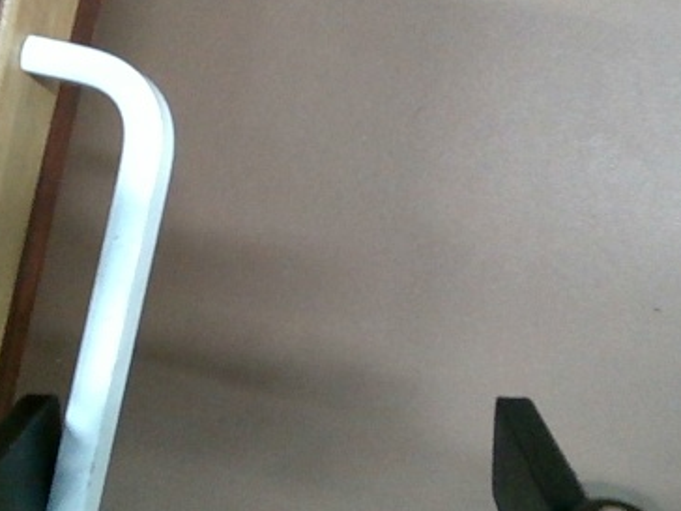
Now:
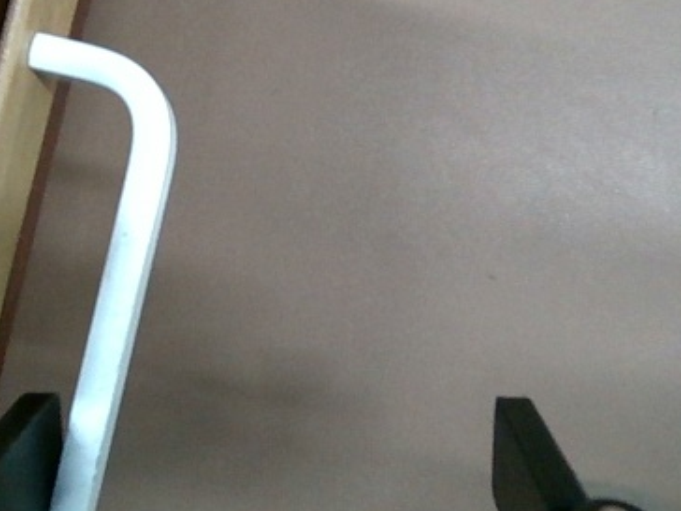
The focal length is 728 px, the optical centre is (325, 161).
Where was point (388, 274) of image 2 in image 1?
[542, 303]
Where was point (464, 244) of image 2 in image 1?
[626, 272]
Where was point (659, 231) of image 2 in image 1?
out of view
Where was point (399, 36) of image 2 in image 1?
[552, 48]
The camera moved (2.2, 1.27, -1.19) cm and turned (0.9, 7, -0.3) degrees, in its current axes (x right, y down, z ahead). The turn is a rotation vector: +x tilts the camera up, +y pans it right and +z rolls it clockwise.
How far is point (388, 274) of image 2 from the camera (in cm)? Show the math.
Match in image 1: (542, 303)
Lens distortion: small
With the camera's turn undone = (542, 303) rotated by (-0.9, -7, 0.3) degrees = (448, 312)
Parallax in x = 448 - 388 = 60 px
Pixels from centre = 448 - 325 = 123 px
Depth = (focal length · move right - pixels from centre · move ahead) / parallax = (728 · 2.2 - 123 · (-1.19)) / 60 = (1601.6 - (-146.37)) / 60 = 1747.97 / 60 = 29.1 cm
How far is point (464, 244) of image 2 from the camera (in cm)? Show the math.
Match in image 1: (626, 272)
Lens distortion: small
With the camera's turn undone = (626, 272) rotated by (-0.9, -7, 0.3) degrees = (526, 280)
Parallax in x = 526 - 464 = 62 px
Pixels from centre = 526 - 325 = 201 px
Depth = (focal length · move right - pixels from centre · move ahead) / parallax = (728 · 2.2 - 201 · (-1.19)) / 62 = (1601.6 - (-239.19)) / 62 = 1840.79 / 62 = 29.7 cm
